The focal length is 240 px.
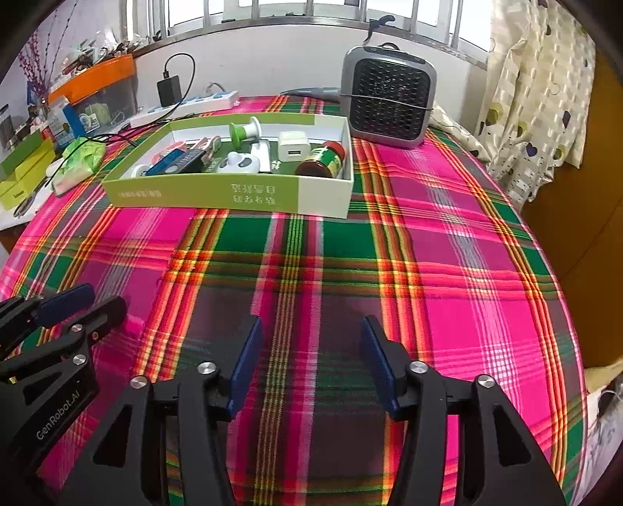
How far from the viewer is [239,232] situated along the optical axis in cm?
16.8

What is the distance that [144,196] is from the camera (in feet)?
0.570

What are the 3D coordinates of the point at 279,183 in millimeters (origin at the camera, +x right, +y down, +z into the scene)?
(-21, -54, 159)

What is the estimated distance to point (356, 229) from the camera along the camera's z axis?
174mm

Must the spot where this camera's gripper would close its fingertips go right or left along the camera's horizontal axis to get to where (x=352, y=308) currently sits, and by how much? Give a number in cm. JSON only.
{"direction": "right", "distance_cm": 2.3}

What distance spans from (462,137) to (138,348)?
0.590 metres

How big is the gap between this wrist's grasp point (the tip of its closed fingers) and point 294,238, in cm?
6.5

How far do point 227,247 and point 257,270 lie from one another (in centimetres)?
3.0

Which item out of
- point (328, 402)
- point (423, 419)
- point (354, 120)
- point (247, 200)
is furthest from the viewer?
point (354, 120)

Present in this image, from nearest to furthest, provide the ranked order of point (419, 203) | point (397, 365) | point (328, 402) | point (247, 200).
point (397, 365) < point (328, 402) < point (247, 200) < point (419, 203)

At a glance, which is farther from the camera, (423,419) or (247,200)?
(247,200)

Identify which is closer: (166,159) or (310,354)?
(310,354)

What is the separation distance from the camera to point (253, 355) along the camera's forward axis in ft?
0.314

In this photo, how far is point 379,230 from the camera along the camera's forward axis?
0.174 m

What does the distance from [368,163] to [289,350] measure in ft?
0.675

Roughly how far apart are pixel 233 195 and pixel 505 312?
0.225 metres

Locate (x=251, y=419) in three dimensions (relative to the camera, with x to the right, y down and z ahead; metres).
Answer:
(-0.028, 0.076, 0.094)

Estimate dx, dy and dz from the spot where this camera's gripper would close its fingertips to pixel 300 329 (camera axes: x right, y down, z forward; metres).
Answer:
(-0.006, 0.001, -0.004)

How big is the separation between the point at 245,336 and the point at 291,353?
1.23 inches

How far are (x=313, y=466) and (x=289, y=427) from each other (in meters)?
0.024

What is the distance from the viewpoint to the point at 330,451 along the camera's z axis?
85mm

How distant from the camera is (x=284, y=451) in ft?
0.278

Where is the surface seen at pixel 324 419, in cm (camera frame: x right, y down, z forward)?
(0.7, 7.5, 9.6)

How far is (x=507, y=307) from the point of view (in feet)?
0.438

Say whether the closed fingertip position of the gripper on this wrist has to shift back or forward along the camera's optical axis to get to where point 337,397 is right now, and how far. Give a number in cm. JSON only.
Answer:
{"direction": "back", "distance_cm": 2.6}

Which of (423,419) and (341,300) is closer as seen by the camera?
(423,419)

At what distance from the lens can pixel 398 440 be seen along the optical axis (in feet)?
0.287
